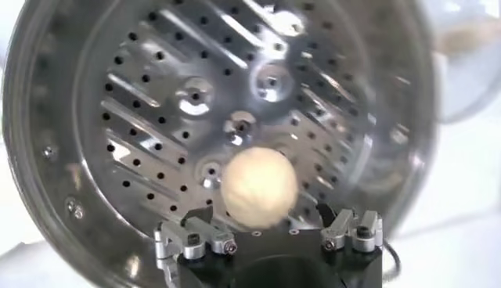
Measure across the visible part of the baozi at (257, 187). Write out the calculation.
Physical size ~ 7.0 cm
Edges: (221, 187), (298, 187)
Apparent size = 298 - 221 = 77 px
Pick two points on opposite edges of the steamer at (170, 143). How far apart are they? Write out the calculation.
Physical size ~ 30.1 cm
Edges: (6, 143), (433, 143)
Apparent size = 433 - 6 = 427 px
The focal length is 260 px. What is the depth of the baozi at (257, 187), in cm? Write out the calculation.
Distance = focal length * physical size / apparent size = 260 * 7.0 / 77 = 23.6 cm
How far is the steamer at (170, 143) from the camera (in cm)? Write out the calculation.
Distance = focal length * physical size / apparent size = 260 * 30.1 / 427 = 18.3 cm
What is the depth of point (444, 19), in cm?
41.9
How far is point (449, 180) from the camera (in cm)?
47.0
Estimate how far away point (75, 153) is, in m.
0.20
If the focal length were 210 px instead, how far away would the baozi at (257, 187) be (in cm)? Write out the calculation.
Distance = focal length * physical size / apparent size = 210 * 7.0 / 77 = 19.1 cm
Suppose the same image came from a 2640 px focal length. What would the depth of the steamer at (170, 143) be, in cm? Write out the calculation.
Distance = focal length * physical size / apparent size = 2640 * 30.1 / 427 = 186.1 cm
